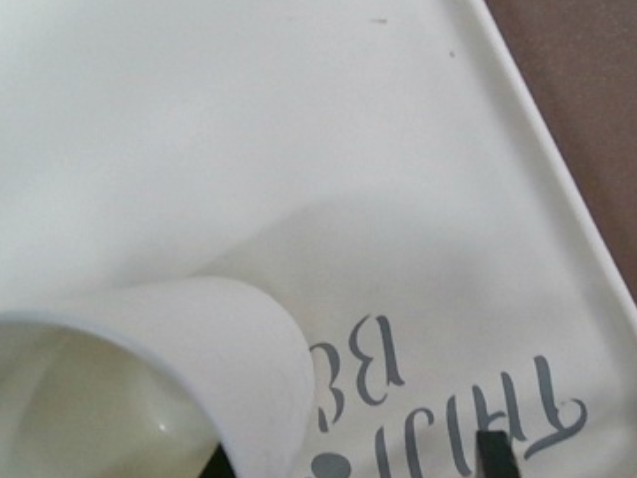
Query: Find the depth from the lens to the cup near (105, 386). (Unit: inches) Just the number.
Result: 7.5
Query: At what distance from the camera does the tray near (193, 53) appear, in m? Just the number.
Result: 0.195
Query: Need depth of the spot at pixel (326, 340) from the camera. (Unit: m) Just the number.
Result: 0.196
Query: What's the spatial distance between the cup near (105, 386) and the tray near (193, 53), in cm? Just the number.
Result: 9.3
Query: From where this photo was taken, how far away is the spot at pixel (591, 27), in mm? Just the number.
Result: 170
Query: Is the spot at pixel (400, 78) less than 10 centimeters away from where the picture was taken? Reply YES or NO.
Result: NO.
